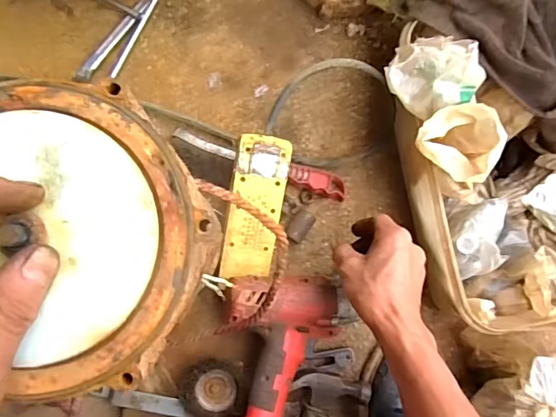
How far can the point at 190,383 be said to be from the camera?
50.7 cm

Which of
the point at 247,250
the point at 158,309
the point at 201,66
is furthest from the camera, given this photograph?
the point at 201,66

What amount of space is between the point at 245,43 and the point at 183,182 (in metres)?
0.43

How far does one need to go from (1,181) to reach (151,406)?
40.9cm

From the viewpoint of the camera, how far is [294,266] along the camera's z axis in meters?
0.57

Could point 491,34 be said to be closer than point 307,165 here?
Yes

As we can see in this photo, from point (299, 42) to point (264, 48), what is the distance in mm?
46

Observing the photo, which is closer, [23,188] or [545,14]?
[23,188]

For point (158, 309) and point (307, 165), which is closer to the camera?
point (158, 309)

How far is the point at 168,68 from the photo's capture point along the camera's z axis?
58.2 centimetres

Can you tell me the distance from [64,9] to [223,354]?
46.0cm

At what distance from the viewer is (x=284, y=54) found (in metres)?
0.60

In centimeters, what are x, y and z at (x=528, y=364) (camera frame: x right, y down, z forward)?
(24.5, 15.3, 47.3)

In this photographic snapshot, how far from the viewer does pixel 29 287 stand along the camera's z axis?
193mm

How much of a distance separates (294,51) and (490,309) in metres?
0.38

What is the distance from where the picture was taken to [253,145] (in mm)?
506

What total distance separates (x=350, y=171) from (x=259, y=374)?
0.27m

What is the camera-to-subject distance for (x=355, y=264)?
1.458ft

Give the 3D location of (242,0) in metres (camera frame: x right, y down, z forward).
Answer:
(-0.046, -0.269, 0.604)

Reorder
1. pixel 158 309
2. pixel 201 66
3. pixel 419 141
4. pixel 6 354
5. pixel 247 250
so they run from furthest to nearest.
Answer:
pixel 201 66 → pixel 247 250 → pixel 419 141 → pixel 158 309 → pixel 6 354

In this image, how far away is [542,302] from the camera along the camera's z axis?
502mm

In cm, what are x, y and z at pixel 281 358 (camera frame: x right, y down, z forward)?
(0.4, 15.9, 49.6)

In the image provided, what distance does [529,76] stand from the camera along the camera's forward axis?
18.96 inches
